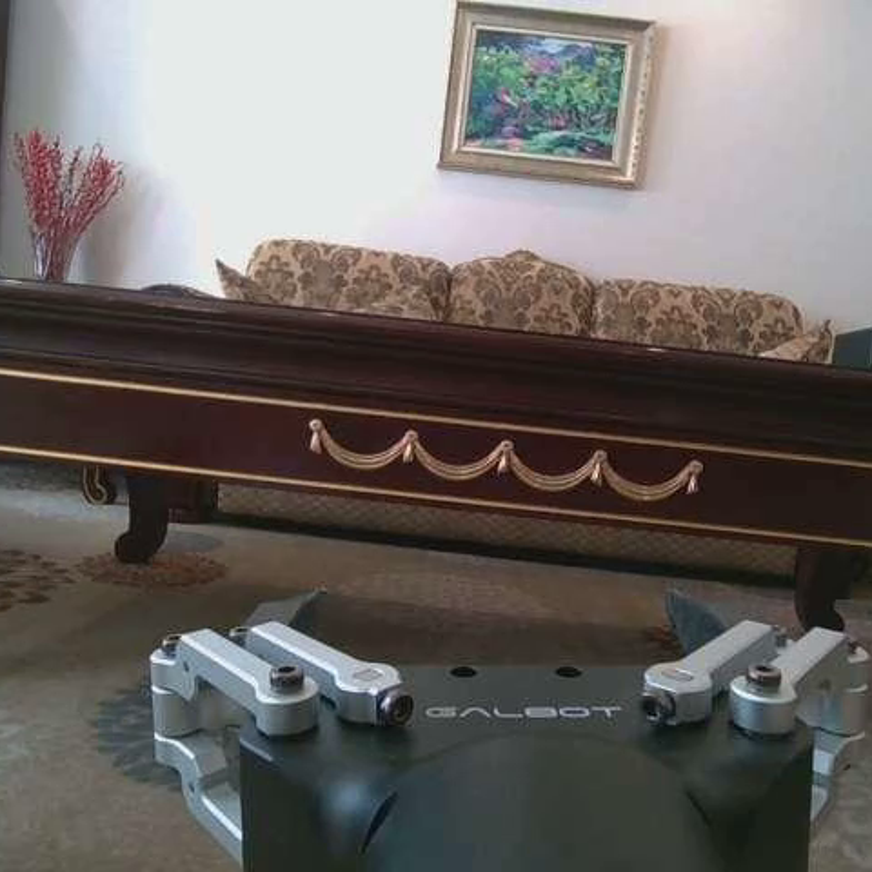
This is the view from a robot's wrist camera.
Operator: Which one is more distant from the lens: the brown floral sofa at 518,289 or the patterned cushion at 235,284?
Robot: the brown floral sofa
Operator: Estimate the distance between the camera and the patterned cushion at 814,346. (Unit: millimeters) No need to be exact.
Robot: ~2116 mm
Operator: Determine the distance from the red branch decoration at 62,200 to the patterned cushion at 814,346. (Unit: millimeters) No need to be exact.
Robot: ~2790 mm
